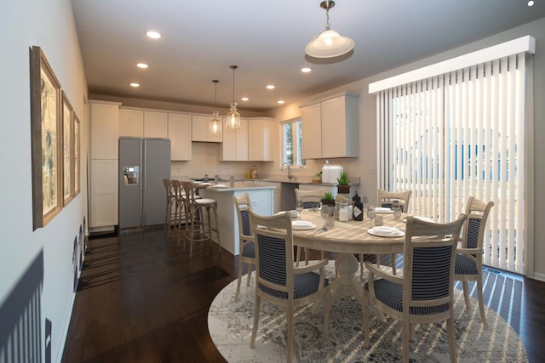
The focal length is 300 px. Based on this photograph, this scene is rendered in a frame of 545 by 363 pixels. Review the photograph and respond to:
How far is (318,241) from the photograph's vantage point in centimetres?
200

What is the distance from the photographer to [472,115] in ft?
12.0

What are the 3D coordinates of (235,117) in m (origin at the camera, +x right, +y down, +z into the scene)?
(-0.53, -0.91, 4.23)

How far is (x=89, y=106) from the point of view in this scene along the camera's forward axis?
5.29 m

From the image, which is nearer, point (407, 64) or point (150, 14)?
point (150, 14)

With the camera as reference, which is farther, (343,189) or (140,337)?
(343,189)

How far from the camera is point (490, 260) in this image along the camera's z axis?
11.5ft

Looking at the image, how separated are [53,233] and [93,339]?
871 mm

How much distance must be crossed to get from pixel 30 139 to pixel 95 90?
5.27 m

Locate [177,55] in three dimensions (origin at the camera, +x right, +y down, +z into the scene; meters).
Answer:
(-1.26, -1.67, 3.94)

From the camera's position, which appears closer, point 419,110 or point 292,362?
point 292,362

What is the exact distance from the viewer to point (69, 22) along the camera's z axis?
8.52 feet

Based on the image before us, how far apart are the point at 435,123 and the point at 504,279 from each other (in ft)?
6.73

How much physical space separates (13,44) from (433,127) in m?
4.36

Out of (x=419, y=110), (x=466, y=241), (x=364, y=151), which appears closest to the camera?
(x=466, y=241)

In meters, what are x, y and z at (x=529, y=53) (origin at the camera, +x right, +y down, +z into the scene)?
(2.73, -1.37, 3.15)

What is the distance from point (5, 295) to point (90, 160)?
5095 mm

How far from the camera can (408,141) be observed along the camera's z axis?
173 inches

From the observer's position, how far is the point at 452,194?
383 cm

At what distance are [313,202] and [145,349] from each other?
2.35m

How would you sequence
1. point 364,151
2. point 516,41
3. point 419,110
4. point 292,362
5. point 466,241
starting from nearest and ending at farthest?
point 292,362 < point 466,241 < point 516,41 < point 419,110 < point 364,151

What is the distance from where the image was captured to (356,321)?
2293 mm

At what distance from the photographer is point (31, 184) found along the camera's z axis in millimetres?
1245
